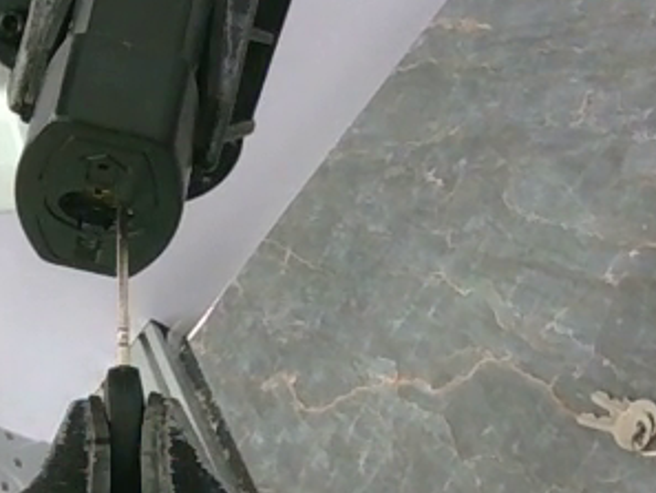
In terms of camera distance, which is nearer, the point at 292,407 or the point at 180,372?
the point at 292,407

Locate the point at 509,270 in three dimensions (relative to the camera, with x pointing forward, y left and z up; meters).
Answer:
(0.565, -0.098, -0.015)

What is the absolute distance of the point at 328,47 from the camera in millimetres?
804

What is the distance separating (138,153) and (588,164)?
448 mm

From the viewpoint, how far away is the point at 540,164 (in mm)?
589

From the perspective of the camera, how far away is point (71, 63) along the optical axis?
0.146 m

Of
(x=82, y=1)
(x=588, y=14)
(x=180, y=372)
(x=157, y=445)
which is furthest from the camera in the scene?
(x=180, y=372)

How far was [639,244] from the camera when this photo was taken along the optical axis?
0.510 m

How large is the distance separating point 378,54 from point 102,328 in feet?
1.092

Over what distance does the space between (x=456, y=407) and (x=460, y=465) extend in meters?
0.035

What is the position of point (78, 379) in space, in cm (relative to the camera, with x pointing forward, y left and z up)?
(85.0, 23.0, -12.2)

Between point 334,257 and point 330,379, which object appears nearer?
point 330,379

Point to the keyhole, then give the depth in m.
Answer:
(104, 193), 0.160 m

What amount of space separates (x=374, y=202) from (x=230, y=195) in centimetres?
18.0

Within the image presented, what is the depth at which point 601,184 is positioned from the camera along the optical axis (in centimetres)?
54.8

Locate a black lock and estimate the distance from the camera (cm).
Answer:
(120,38), 15.0 cm

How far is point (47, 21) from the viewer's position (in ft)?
0.544

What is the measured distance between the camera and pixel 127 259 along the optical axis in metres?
0.178

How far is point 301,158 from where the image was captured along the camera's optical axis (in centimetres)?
83.2
